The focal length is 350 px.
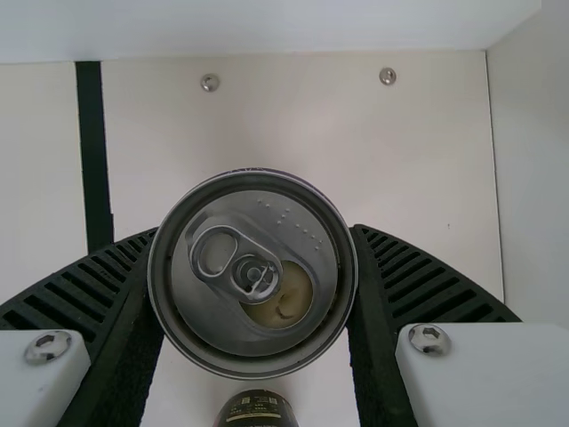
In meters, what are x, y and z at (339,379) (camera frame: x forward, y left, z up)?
(0.265, -0.041, -0.127)

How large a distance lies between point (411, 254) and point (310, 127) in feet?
0.620

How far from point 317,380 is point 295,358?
19.6 cm

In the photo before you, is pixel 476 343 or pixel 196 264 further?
pixel 196 264

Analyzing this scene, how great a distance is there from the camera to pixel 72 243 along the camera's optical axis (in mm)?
252

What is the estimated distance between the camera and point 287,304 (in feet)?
0.304

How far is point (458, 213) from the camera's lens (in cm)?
27.5

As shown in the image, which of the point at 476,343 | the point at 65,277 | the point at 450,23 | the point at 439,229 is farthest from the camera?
the point at 439,229

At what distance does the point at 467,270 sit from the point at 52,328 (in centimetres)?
28.1

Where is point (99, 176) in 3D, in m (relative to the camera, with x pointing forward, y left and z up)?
(0.255, 0.137, 0.027)

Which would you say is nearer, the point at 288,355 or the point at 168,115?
the point at 288,355

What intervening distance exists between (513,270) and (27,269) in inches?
14.45

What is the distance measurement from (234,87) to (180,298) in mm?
208

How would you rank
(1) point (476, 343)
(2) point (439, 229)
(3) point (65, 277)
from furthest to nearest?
(2) point (439, 229) → (3) point (65, 277) → (1) point (476, 343)

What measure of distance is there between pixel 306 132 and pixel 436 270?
0.196m

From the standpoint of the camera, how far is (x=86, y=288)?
8.6cm

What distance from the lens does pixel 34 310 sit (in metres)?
0.075

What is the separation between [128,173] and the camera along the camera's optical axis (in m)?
0.257

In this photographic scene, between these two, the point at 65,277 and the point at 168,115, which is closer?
the point at 65,277

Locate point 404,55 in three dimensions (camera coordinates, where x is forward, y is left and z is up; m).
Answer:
(0.275, -0.095, 0.125)

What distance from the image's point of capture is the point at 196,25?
0.733ft

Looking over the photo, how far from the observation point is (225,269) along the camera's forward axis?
87 mm

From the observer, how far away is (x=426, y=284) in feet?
0.278
